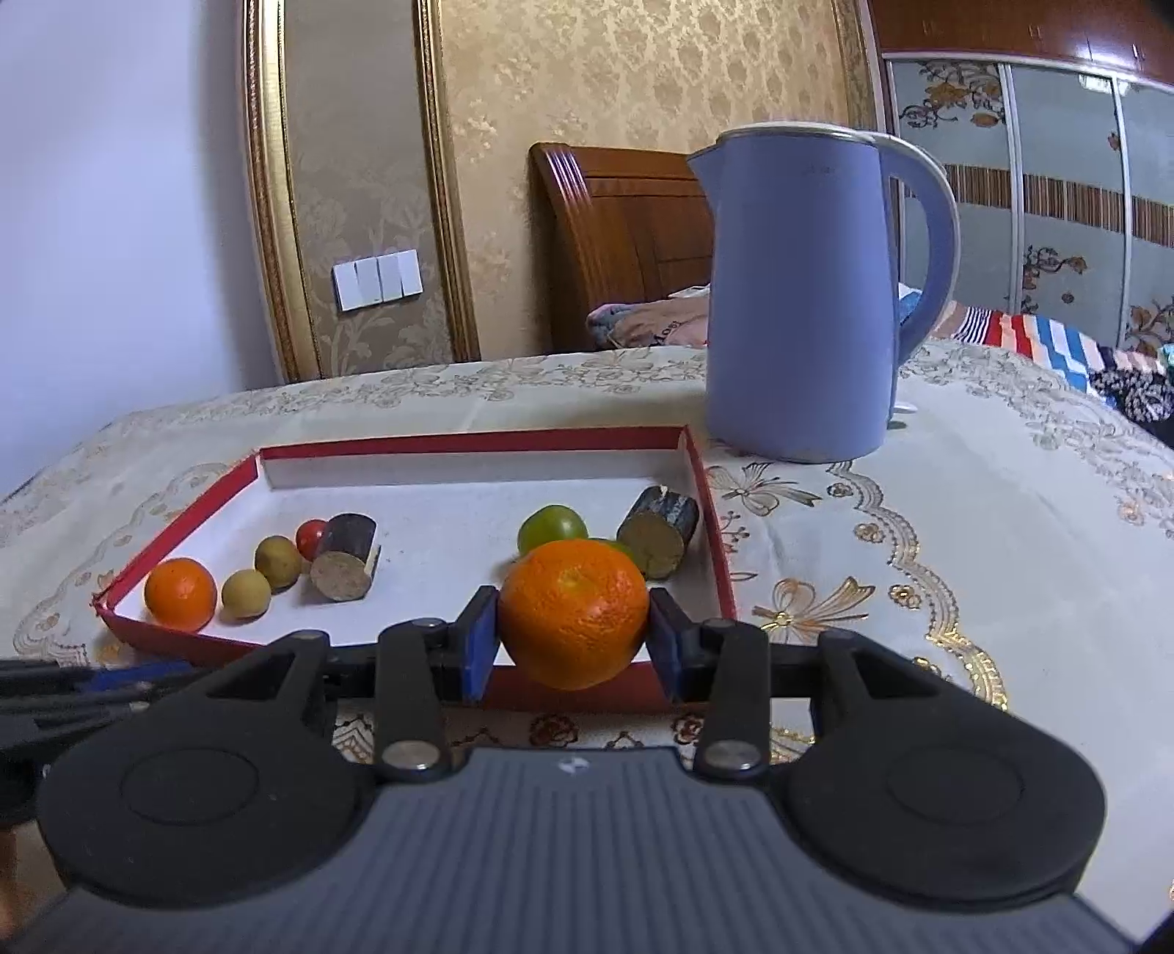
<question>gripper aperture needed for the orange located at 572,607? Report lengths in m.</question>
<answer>0.036</answer>
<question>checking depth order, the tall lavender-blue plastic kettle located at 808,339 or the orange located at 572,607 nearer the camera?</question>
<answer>orange</answer>
